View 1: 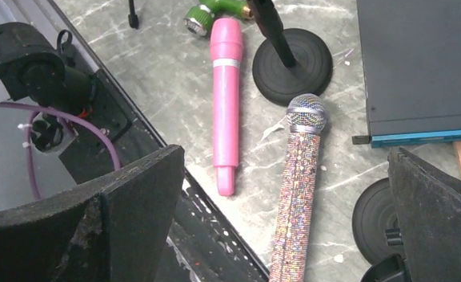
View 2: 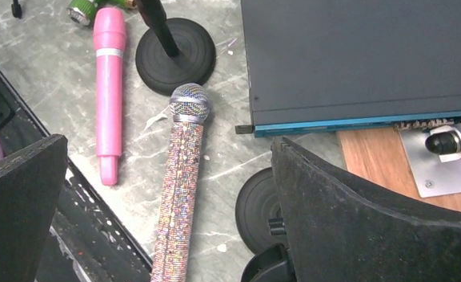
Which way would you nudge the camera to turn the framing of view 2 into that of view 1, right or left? Left.
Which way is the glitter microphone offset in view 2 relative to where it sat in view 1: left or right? Left.
